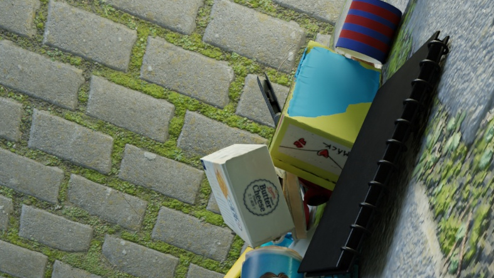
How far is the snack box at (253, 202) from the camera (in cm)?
73.1
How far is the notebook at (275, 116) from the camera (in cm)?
103.5
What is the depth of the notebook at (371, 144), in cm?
55.9
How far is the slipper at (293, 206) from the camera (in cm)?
81.4
